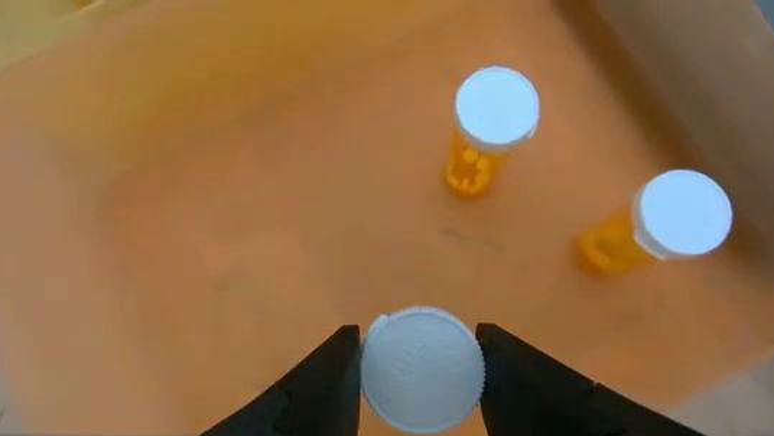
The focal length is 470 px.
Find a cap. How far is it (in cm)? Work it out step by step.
Position in the image: (420, 348)
Edges: (423, 308), (423, 433)
Apparent span = 433 - 308 = 125 px
Physical span ≈ 2.5 cm
Depth = focal length · physical span / apparent span = 470 · 2.5 / 125 = 9.4 cm
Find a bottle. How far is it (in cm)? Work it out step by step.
Position in the image: (498, 96)
Edges: (457, 127), (528, 137)
Apparent span = √((528 - 457)² + (137 - 127)²) = 72 px
Physical span ≈ 2.2 cm
Depth = focal length · physical span / apparent span = 470 · 2.2 / 72 = 14.4 cm
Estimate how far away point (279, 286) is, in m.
0.201
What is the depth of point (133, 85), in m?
0.183
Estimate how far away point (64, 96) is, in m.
0.171
